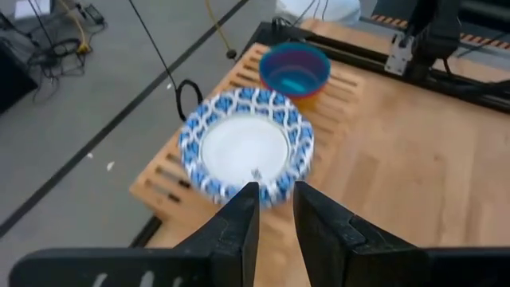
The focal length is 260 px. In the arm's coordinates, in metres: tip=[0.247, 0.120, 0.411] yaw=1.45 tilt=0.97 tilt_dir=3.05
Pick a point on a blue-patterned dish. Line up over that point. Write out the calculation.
Blue-patterned dish: at (247, 136)
Going straight down, the gripper lands: below the image
Gap right in the image ~ -0.033 m
Gap up in the image ~ 0.189 m
Image right, in the arm's axes = (cos(yaw), sin(yaw)) = (cos(1.45), sin(1.45)) = (0.121, 0.993)
Image up, in the arm's axes = (-sin(yaw), cos(yaw)) = (-0.993, 0.121)
Move = gap right * image right + gap up * image up = -0.033 * (0.121, 0.993) + 0.189 * (-0.993, 0.121) = (-0.192, -0.010) m
Goal = tip + move = (0.247, 0.120) + (-0.192, -0.010) = (0.055, 0.110) m
Length of the move = sqrt((-0.192)**2 + (-0.010)**2) = 0.192 m
Lined up already (within 0.02 m)? 0.192 >= 0.02, so no
